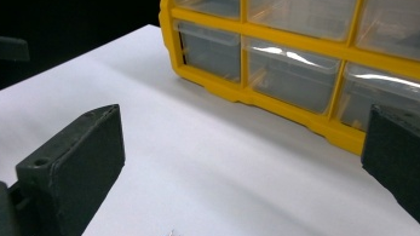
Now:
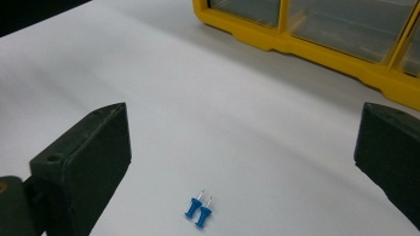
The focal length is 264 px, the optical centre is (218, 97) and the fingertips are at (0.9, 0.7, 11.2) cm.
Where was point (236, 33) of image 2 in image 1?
[208, 86]
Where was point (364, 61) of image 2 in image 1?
[310, 112]
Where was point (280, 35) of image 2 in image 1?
[243, 90]
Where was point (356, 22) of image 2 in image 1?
[300, 83]
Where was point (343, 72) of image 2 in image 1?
[295, 121]
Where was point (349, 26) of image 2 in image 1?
[296, 85]
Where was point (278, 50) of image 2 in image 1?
[243, 101]
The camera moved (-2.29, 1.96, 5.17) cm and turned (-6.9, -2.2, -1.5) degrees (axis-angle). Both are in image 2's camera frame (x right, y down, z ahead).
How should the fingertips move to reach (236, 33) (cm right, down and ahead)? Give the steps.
Same point in image 1: (208, 86)
Lens distortion: small
Corrected for the turn = (208, 86) rotated by (6.9, 2.2, 1.5) degrees = (219, 54)
Parallax in y = 54 - 33 = 21 px
Pixels from centre = 54 - 97 = -43 px
Depth = (focal length * move down - pixels from centre * move ahead) / parallax = (264 * 1.96 - (-43) * 5.17) / 21 = (517.44 - (-222.31)) / 21 = 739.75 / 21 = 35.2 cm
Right of the camera = (x - centre x) * depth / focal length = (236 - 218) * 35.2 / 264 = 2.4 cm
Down from the camera = (y - centre y) * depth / focal length = (33 - 97) * 35.2 / 264 = -8.5 cm
Offset = (right, down, depth) - fingertips = (2.4, -8.5, 35.2) - (0.9, 0.7, 11.2) = (1.5, -9.2, 24.0) cm
Between the fingers? no
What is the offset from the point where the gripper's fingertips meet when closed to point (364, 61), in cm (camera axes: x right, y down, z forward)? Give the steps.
Same point in image 1: (310, 112)
Lens distortion: small
Corrected for the turn = (310, 112) rotated by (6.9, 2.2, 1.5) degrees = (322, 83)
Parallax in x = 322 - 364 = -42 px
Pixels from centre = 322 - 218 = 104 px
Depth = (focal length * move right - pixels from centre * move ahead) / parallax = (264 * (-2.29) - 104 * 5.17) / (-42) = (-604.56 - 537.68) / (-42) = -1142.24 / (-42) = 27.2 cm
Right of the camera: about 15.3 cm
Down from the camera: about -3.8 cm
Offset = (right, down, depth) - fingertips = (15.3, -3.8, 27.2) - (0.9, 0.7, 11.2) = (14.4, -4.5, 16.0) cm
Between the fingers? no
